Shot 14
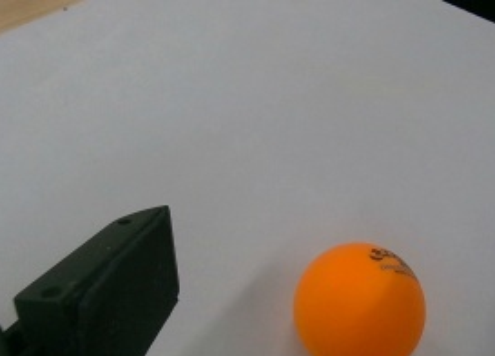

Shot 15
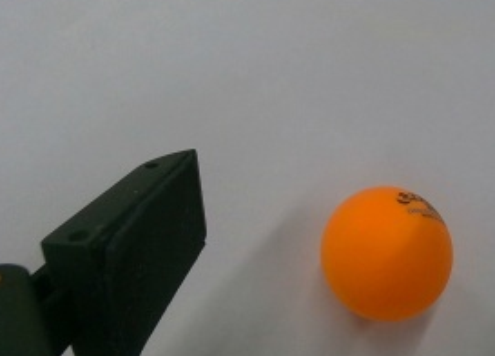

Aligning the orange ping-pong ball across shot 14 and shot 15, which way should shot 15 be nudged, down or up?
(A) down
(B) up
(A) down
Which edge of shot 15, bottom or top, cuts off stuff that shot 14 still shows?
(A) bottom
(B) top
(B) top
